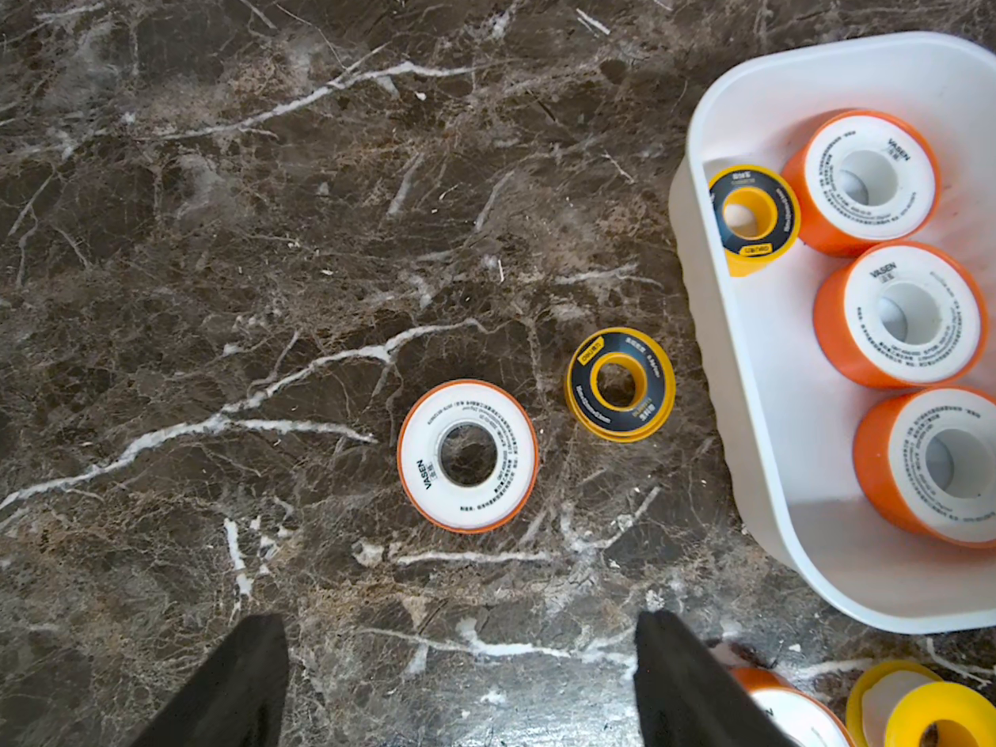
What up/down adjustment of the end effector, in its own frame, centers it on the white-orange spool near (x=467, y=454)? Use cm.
9.9 cm down

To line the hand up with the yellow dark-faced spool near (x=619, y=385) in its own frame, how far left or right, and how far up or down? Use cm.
9.1 cm to the right, then 6.9 cm down

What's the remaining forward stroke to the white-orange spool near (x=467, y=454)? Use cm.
17.2 cm

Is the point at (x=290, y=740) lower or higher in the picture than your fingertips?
lower

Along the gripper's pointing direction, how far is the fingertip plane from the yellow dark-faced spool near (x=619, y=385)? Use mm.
192 mm

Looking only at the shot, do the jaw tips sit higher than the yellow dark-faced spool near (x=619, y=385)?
no

